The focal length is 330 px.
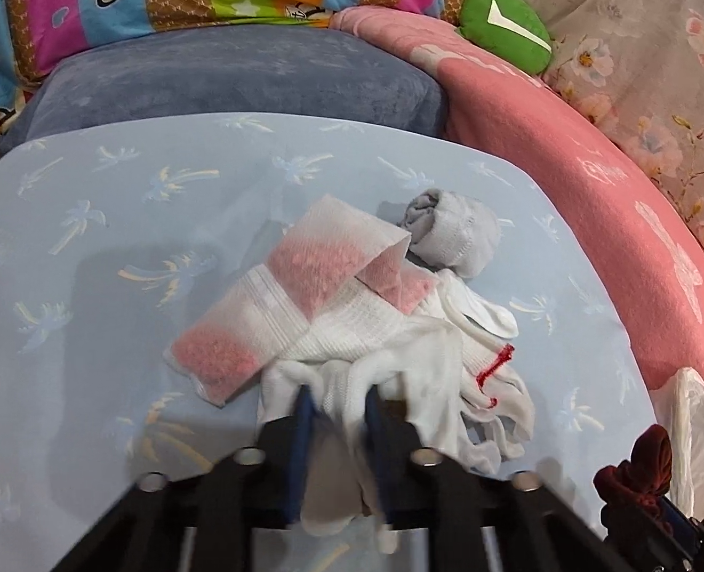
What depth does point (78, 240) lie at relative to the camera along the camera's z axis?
0.154 meters

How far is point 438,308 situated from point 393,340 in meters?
0.059

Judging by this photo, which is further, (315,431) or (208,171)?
(208,171)

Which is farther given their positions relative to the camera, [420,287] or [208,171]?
[208,171]

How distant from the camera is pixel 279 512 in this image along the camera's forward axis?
0.059 m

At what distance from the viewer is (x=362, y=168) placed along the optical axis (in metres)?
0.252

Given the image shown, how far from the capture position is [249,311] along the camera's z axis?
12.3 cm

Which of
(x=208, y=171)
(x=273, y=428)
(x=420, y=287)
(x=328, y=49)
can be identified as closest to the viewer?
(x=273, y=428)

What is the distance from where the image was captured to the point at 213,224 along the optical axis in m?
0.183

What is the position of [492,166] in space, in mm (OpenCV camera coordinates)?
(160, -139, 335)

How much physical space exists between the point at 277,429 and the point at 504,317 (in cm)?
16.0

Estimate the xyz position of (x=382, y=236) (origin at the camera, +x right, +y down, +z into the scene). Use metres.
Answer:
(0.011, -0.018, 0.119)

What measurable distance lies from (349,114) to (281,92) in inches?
4.71

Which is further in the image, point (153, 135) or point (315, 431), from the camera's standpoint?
point (153, 135)

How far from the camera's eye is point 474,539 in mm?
46

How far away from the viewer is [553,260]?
0.858 feet

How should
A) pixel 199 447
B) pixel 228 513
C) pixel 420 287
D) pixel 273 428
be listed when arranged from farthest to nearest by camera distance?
pixel 420 287
pixel 199 447
pixel 273 428
pixel 228 513

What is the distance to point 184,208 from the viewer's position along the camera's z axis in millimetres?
186

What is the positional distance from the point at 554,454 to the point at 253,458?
0.590ft

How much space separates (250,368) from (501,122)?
0.537m

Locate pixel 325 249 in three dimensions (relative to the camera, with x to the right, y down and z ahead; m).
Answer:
(-0.010, -0.013, 0.120)

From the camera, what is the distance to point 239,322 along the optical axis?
12.2cm

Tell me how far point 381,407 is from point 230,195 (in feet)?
0.551
